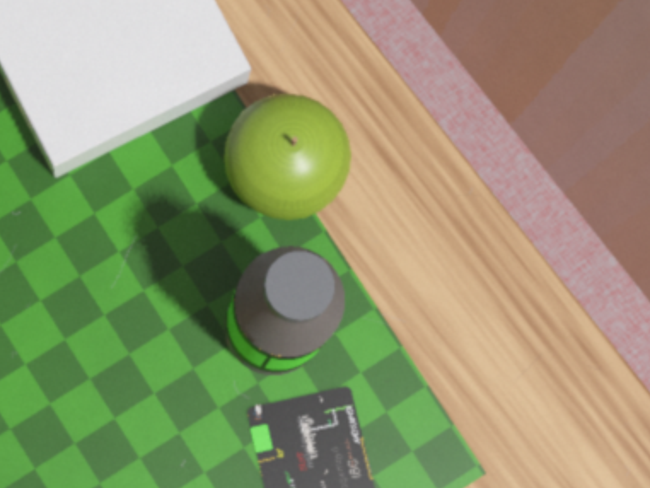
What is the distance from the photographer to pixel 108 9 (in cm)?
97.3

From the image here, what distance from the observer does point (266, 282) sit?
84.4 cm

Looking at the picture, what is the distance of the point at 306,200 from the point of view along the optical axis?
95.1cm

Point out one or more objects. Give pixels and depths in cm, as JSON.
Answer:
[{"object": "bottle", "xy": [284, 309], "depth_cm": 84.3}, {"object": "box", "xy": [103, 28], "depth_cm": 97.2}]

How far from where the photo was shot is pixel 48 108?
0.96 m

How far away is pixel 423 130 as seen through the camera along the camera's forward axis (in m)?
1.01

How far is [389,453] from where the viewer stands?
0.98 m

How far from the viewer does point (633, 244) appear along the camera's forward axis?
188.0cm
